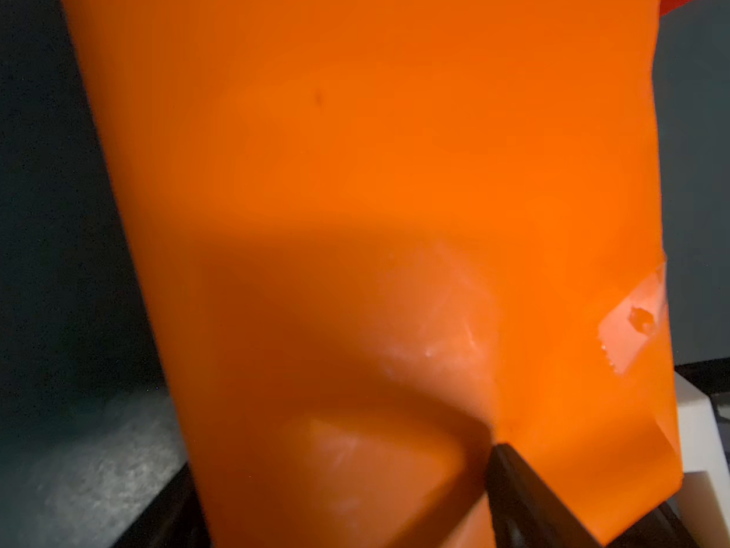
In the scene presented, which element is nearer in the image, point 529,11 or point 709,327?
point 529,11

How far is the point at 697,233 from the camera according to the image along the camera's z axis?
0.29 metres

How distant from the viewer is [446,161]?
0.07m

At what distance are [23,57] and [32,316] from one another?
0.07 m

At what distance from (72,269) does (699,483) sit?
0.764ft

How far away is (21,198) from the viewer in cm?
10.4

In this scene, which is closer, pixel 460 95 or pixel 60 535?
pixel 460 95

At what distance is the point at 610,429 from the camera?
10.6 cm

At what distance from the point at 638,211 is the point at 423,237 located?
0.216 feet

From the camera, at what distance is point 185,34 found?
0.159ft

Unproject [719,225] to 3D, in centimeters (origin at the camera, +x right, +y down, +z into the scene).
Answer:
(27.5, -3.6, 31.0)

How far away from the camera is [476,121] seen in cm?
6.8

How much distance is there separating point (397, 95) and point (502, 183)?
2.7 cm

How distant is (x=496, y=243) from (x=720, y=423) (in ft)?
0.47

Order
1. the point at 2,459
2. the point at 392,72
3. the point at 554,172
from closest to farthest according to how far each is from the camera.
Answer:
the point at 392,72 < the point at 554,172 < the point at 2,459

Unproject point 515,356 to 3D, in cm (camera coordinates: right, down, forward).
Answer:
(3.2, 1.6, 8.6)

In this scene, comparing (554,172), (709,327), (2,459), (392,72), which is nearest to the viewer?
(392,72)

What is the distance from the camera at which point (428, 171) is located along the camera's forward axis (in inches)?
2.55

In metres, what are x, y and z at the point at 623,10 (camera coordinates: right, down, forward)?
(0.053, -0.050, 0.078)

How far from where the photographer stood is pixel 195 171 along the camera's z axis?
53mm

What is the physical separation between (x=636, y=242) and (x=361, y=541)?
0.09m

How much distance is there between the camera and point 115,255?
117mm

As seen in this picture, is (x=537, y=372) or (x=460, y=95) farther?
(x=537, y=372)
